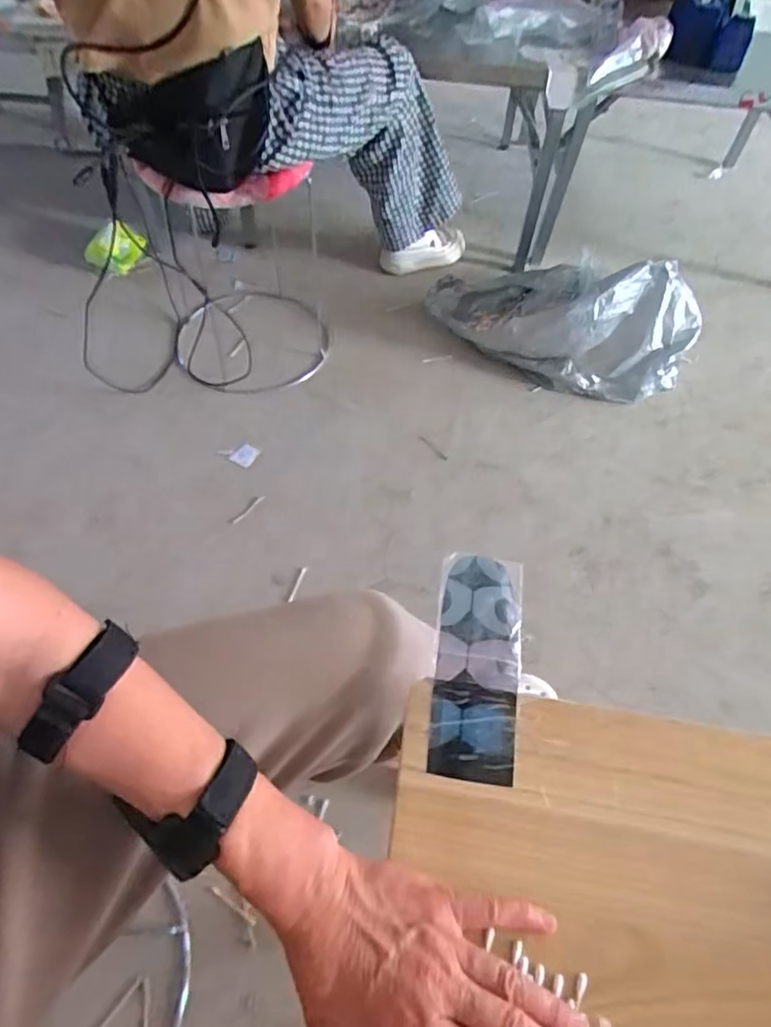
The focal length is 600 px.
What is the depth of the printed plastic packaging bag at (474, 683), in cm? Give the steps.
Opposite edges: (484, 557), (468, 782)
Actual span ≈ 17.3 cm
Apparent span = √((484 - 468)² + (782 - 557)²) = 226 px
Distance from the camera = focal length · actual span / apparent span = 600 · 17.3 / 226 = 45.9 cm
